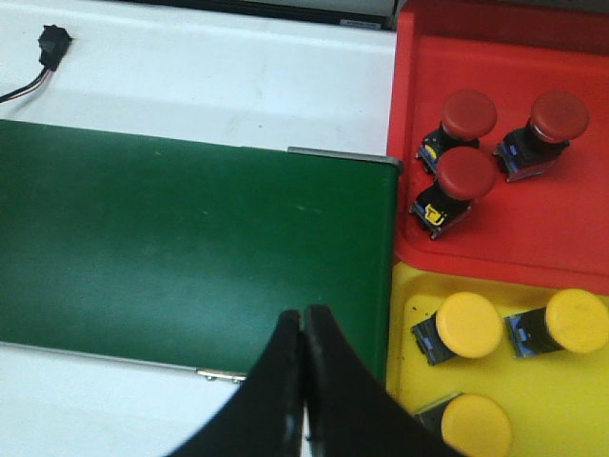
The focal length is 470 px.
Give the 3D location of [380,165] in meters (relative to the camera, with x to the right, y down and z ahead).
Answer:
(0.053, -0.036, 0.318)

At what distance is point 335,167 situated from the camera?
0.317m

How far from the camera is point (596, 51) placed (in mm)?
425

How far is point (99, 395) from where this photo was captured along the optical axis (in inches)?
13.16

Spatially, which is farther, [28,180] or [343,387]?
[28,180]

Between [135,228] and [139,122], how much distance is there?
146mm

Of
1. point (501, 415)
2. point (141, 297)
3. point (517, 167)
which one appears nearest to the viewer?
point (501, 415)

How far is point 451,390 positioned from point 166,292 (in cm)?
20.7

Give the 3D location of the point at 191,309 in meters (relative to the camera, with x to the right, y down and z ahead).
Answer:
(-0.067, 0.056, 0.285)

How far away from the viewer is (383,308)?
28.5 cm

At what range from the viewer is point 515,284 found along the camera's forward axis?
0.325 m

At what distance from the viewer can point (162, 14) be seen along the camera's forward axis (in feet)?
1.487

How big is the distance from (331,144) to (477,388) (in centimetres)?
21.9

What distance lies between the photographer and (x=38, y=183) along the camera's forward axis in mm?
314

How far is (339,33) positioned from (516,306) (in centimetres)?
28.6

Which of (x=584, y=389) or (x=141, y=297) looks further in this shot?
(x=584, y=389)

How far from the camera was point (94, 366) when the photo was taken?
342 mm
